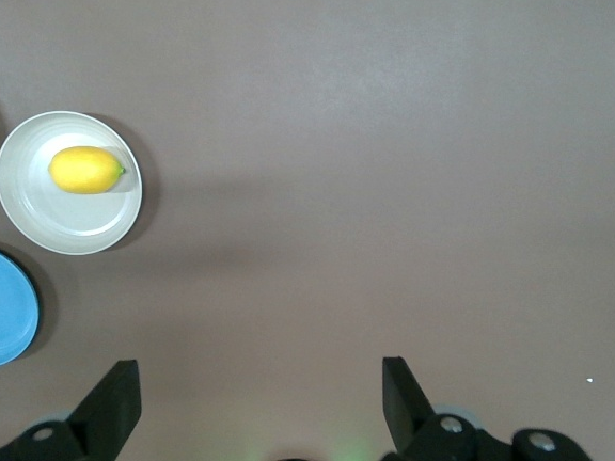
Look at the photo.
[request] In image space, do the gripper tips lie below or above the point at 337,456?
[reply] Above
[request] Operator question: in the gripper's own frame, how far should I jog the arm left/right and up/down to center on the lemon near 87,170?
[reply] Left: 23.9 cm, up: 7.3 cm
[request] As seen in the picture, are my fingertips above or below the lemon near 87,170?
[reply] Below
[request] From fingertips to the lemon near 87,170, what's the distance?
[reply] About 44.0 cm
